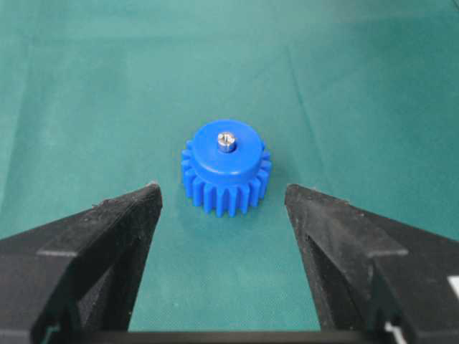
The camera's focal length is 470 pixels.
estimated width of the small gear located at (225, 160): 6 cm
